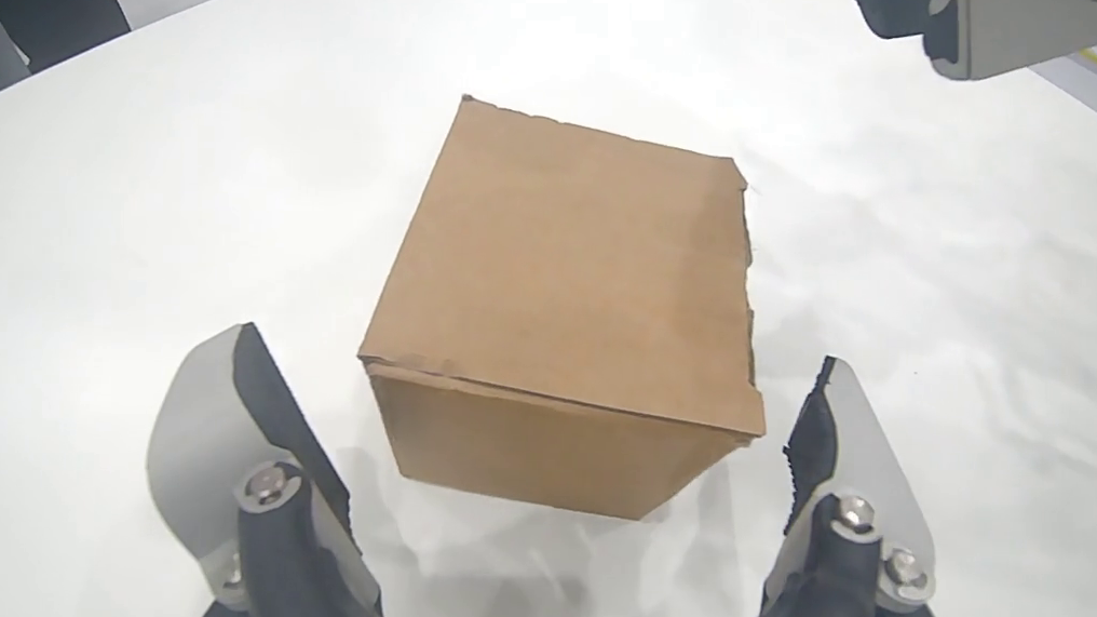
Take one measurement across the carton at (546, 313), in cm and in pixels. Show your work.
Physical span ≈ 7.8 cm
Endpoints: (388, 275), (754, 363)
Span in pixels = √((754 − 388)² + (363 − 275)²) = 376 px
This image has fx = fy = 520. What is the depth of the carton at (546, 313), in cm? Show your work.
Distance from the camera = focal length × physical span / span in pixels = 520 × 7.8 / 376 = 10.8 cm
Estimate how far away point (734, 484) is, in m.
0.180
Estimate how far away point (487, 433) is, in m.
0.116
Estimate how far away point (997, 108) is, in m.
0.366
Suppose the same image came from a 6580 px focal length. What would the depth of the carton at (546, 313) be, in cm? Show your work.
Distance from the camera = focal length × physical span / span in pixels = 6580 × 7.8 / 376 = 136.5 cm
